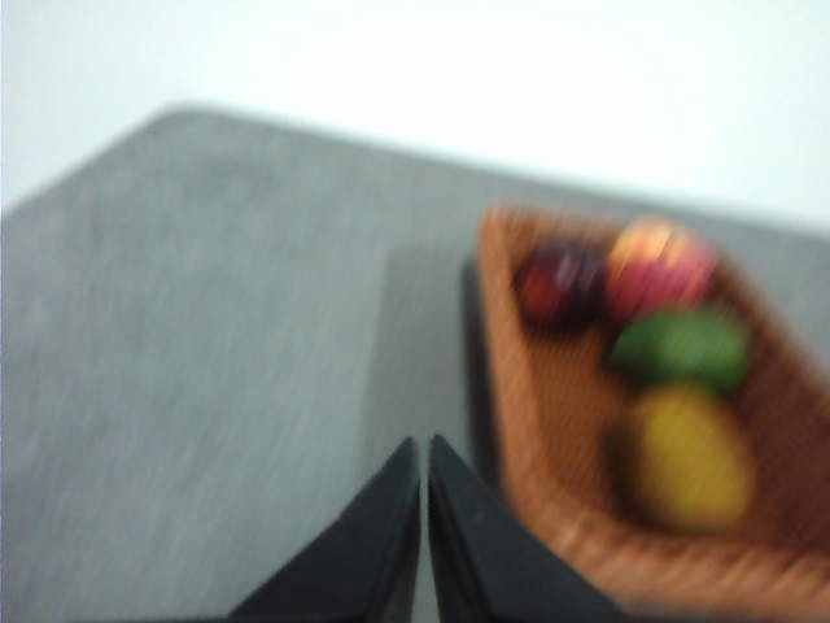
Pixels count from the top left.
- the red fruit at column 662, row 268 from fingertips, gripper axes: 15.4 cm right / 3.7 cm down / 26.6 cm forward
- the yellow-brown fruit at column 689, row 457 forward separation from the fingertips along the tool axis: 12.7 cm
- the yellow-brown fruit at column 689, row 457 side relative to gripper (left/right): right
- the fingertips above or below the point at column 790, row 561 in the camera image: above
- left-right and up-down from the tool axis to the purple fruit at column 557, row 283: 8.4 cm right / 4.4 cm down
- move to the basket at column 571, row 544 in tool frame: 5.1 cm right / 7.9 cm down / 6.2 cm forward
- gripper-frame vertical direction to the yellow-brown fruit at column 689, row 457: down
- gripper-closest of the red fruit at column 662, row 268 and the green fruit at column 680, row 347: the green fruit
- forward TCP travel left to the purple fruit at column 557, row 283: 25.5 cm
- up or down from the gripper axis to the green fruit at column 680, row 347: down
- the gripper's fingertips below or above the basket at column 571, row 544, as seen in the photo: above
